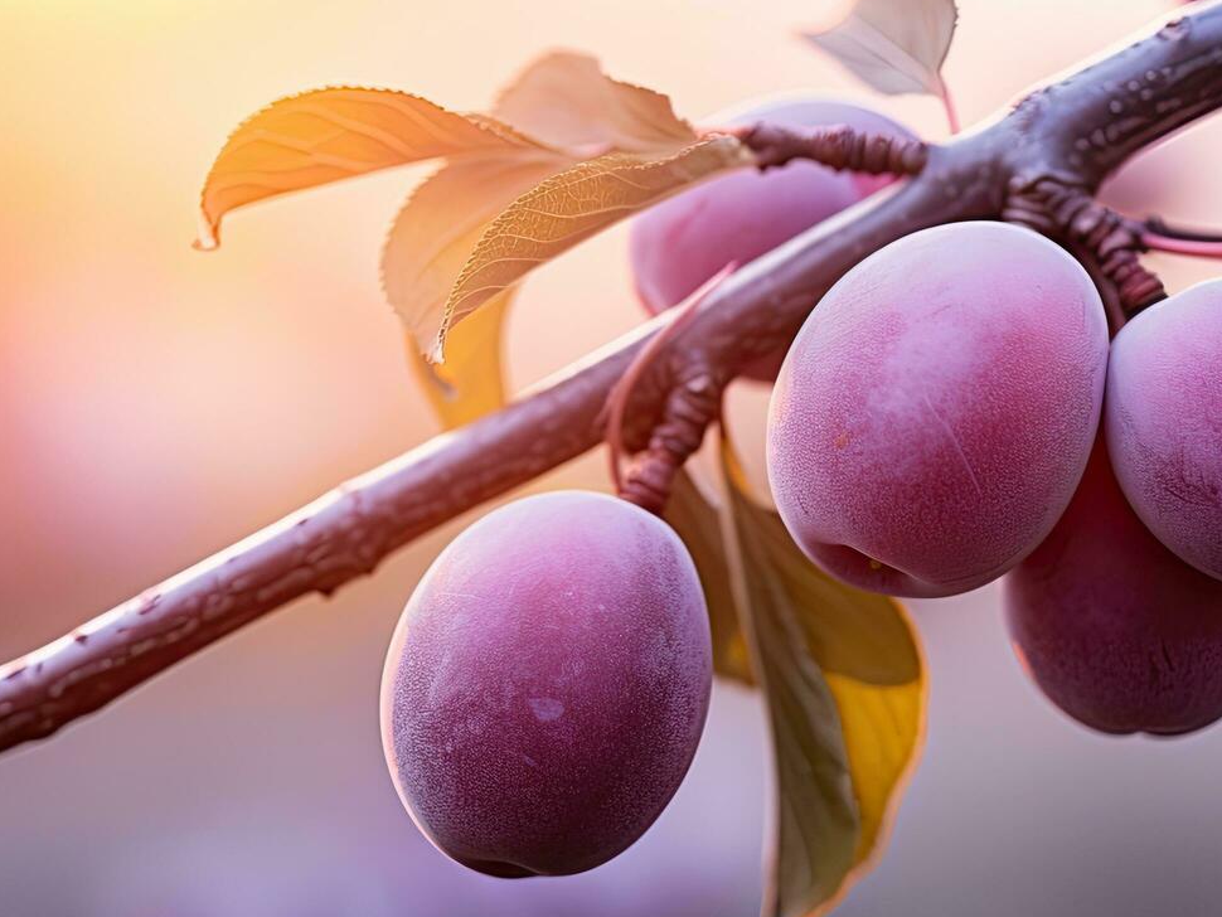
Estimate the actual length of the plum stem near (x=674, y=421). Use a full sentence.
At full length, the plum stem near (x=674, y=421) measures close to 3.5 cm.

The length of the small side branch near (x=835, y=149) is what? Use a full sentence.
Along its longest axis, the small side branch near (x=835, y=149) measures 2.7 cm.

At what distance from the camera does the plum near (x=546, y=684) appear? Use a full sentence.
From the look of it, the plum near (x=546, y=684) is 23.2 cm from the camera.

Ignore everything else; how wide is the plum near (x=546, y=684)? Use a full sentence.
The real width of the plum near (x=546, y=684) is roughly 3.9 cm.

